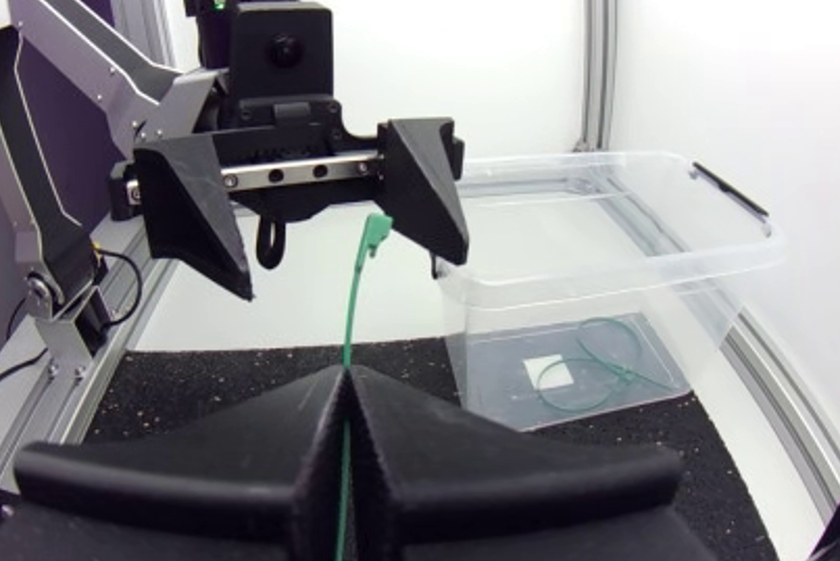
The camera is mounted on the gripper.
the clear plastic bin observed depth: 245 mm.
